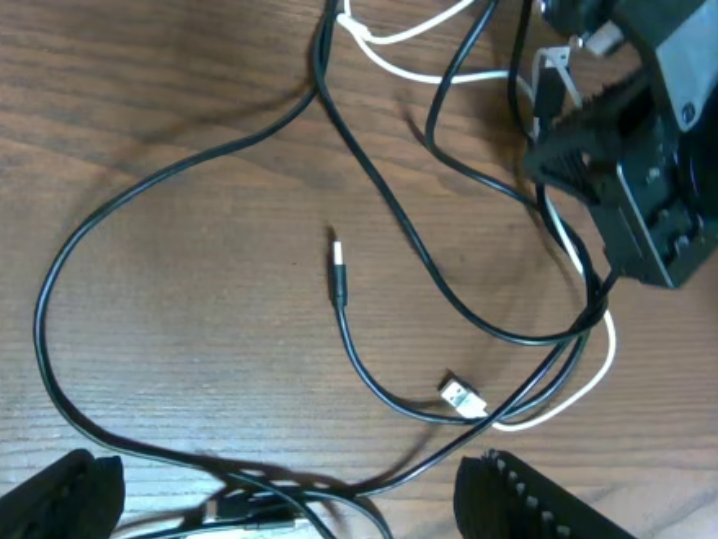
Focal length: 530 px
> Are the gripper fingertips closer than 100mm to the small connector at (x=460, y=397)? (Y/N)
N
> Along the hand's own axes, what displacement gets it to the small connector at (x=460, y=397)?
97mm to the right, 115mm down and 176mm forward
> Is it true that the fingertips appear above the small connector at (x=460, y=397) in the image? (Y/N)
N
